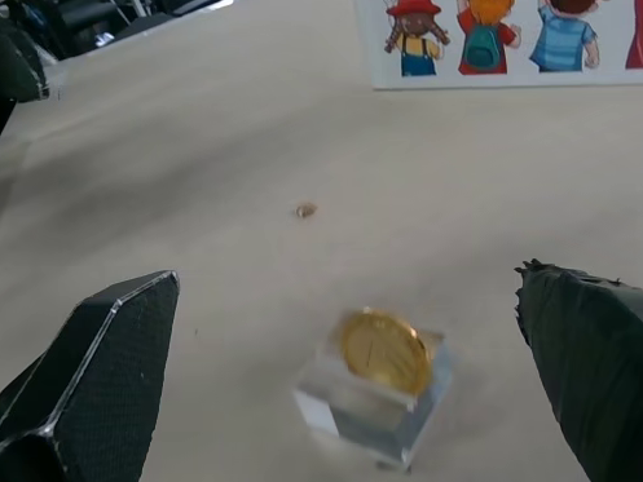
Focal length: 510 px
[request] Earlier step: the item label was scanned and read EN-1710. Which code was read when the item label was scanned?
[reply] EN-1710
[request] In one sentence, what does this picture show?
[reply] A gripper's two dark fingers reach over a pale surface where a clear block with a gold coin-like disc sits, with part of a cartoon picture at the top.
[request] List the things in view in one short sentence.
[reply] There are two dark gripper fingers, a clear block with a gold disc, a small brown speck and part of a cartoon illustration.
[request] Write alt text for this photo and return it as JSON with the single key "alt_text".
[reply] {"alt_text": "Clear block with a gold coin-like disc on a pale surface between two dark gripper fingers"}
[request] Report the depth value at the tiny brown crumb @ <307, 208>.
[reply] about 9.0 inches
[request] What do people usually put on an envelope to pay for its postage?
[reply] A stamp
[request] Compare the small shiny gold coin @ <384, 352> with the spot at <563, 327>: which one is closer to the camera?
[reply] the spot at <563, 327>
